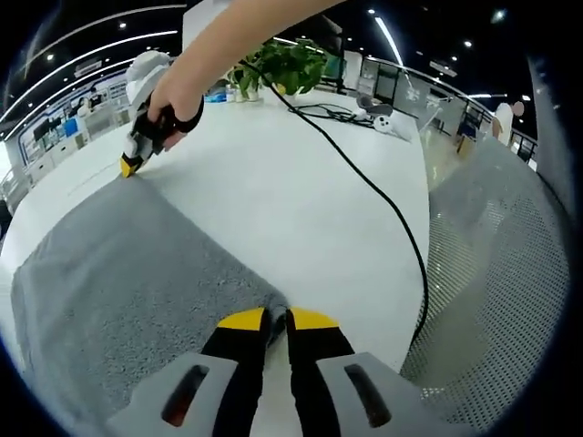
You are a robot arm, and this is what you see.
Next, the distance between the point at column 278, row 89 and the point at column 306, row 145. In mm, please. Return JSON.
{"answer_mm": 432}
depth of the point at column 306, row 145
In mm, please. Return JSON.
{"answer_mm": 349}
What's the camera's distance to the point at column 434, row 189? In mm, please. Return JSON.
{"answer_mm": 274}
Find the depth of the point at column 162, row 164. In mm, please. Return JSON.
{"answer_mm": 276}
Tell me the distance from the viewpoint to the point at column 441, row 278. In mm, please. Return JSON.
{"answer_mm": 146}
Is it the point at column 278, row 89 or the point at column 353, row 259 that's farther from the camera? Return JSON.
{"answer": "point at column 278, row 89"}
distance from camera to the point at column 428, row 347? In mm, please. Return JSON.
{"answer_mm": 98}
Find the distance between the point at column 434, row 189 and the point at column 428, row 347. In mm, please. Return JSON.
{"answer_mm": 284}
